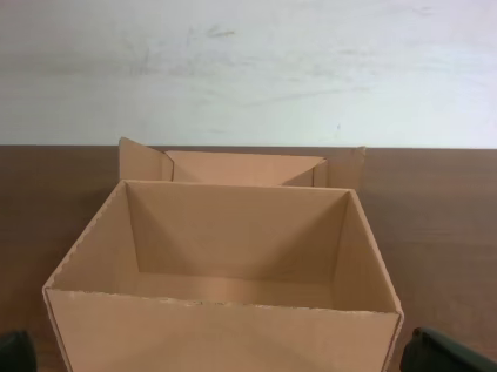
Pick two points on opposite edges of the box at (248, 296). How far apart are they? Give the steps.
Actual span ≈ 19.1 cm
Edge pixels: (49, 279), (400, 310)
Apparent span = √((400 − 49)² + (310 − 279)²) = 352 px
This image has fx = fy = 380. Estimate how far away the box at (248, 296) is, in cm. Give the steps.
Depth = focal length × actual span / apparent span = 380 × 19.1 / 352 = 20.6 cm
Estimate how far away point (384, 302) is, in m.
0.211
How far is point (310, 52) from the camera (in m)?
0.549
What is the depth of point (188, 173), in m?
0.456
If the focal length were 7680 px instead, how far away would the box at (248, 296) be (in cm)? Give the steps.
Depth = focal length × actual span / apparent span = 7680 × 19.1 / 352 = 416.7 cm
